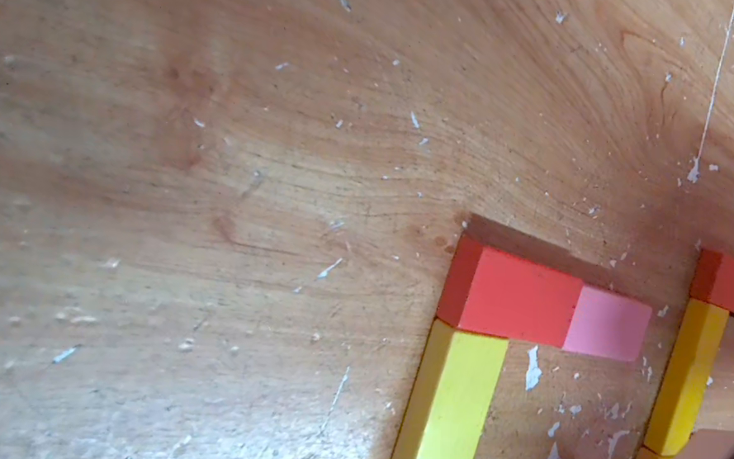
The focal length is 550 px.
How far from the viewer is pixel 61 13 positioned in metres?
0.148

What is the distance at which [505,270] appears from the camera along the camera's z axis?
0.665 feet

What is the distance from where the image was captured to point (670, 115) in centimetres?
25.1

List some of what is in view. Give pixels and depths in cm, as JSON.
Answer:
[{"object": "yellow bar", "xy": [440, 446], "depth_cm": 20.6}, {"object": "pink block", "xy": [607, 324], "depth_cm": 23.8}, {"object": "red-orange block", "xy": [726, 283], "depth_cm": 28.5}, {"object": "coral-red block", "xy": [512, 300], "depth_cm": 20.7}]

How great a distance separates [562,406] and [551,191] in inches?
4.08

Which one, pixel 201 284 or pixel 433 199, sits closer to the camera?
pixel 201 284

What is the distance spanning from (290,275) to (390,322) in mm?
40

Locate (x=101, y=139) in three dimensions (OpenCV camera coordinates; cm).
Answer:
(-5.8, -1.9, 15.5)

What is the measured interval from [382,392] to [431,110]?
0.095 metres

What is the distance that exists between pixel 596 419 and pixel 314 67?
21.5 centimetres

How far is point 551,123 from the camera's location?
0.712 feet

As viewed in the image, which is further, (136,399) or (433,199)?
(433,199)

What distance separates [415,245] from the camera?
0.200 metres

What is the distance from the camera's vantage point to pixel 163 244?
0.165 metres

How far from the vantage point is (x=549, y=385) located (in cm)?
24.8

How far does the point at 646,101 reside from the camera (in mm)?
241

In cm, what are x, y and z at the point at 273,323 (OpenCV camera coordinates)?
(-2.5, 2.7, 18.2)
